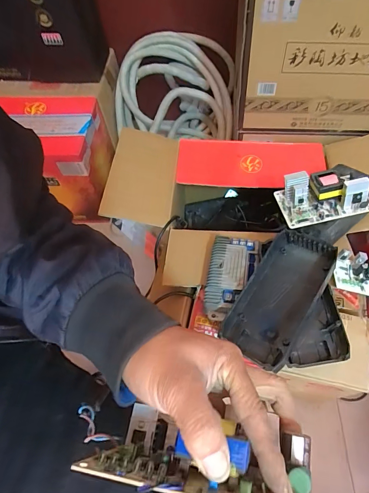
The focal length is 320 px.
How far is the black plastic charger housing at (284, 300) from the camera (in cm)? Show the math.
Endpoints: (311, 237), (247, 358)
Physical size ≈ 21.8 cm
Apparent size = sqrt((311 - 247)^2 + (358 - 237)^2) = 137 px
Depth = focal length * physical size / apparent size = 320 * 21.8 / 137 = 50.9 cm
